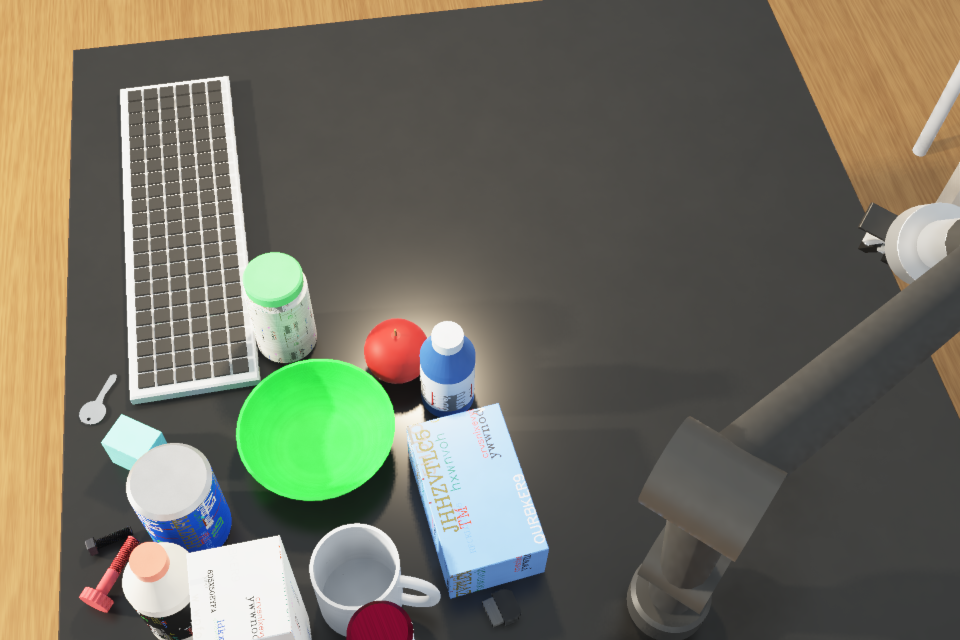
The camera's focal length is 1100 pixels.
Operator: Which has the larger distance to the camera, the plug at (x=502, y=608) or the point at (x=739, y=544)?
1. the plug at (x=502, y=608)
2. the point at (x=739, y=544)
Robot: 1.
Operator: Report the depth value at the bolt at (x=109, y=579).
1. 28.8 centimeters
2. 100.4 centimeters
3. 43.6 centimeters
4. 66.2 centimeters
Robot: 2.
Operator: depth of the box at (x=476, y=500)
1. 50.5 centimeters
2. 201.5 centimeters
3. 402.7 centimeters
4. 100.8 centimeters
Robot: 4.
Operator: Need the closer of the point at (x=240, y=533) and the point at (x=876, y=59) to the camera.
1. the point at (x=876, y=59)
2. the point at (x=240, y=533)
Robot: 2.
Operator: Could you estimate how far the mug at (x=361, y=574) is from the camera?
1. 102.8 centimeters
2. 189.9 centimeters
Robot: 1.
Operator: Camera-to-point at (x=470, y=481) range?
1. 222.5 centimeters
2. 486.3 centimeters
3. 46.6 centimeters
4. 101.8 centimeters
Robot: 4.
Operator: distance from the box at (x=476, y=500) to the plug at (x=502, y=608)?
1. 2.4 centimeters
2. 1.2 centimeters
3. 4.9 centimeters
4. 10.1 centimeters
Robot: 4.
